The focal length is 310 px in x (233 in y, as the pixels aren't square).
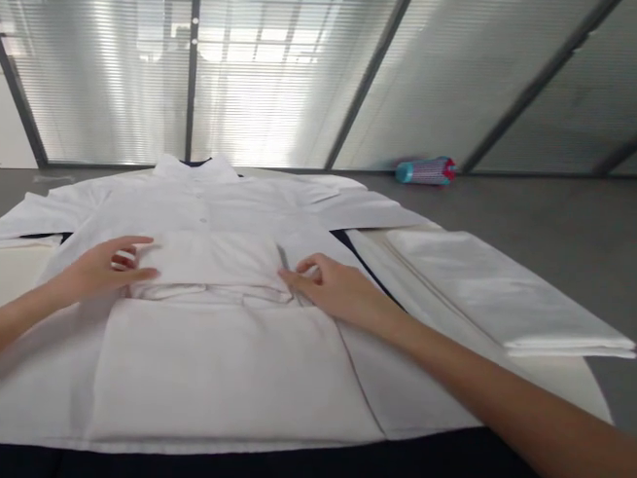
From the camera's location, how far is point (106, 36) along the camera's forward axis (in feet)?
8.200

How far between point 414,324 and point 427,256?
0.214 meters

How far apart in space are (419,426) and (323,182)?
1.691ft

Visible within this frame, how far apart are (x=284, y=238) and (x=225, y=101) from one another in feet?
14.292

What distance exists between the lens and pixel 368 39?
11.151 feet

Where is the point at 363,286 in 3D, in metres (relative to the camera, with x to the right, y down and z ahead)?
(0.041, 0.065, 0.384)

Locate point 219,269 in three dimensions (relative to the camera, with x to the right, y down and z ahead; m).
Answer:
(-0.119, 0.055, 0.391)

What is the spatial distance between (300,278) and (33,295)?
11.64 inches

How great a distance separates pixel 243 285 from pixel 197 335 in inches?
4.07

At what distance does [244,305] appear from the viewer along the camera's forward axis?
0.383m

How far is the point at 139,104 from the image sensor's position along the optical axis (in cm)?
382.0

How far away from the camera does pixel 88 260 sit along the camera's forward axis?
0.276 meters

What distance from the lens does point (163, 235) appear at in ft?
1.335

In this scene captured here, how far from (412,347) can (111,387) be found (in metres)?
0.271

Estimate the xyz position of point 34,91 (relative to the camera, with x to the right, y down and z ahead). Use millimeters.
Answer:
(-2440, -1788, 1933)

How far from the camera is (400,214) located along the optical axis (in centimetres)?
69.5

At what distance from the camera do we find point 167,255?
372mm

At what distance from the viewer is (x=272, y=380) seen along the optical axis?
30.6 centimetres
